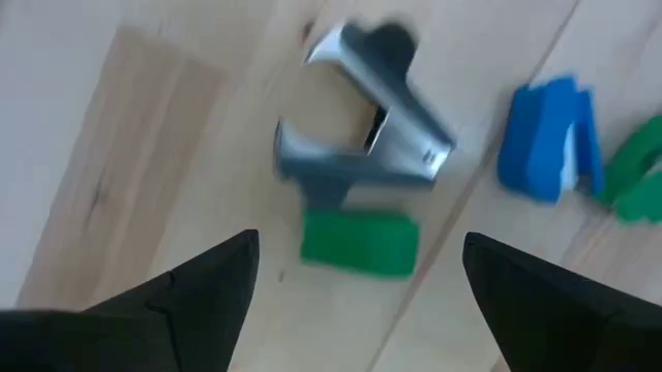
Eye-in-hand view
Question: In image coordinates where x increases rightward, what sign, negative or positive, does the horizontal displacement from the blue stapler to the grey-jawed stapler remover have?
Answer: negative

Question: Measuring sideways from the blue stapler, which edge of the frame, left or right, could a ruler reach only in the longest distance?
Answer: left

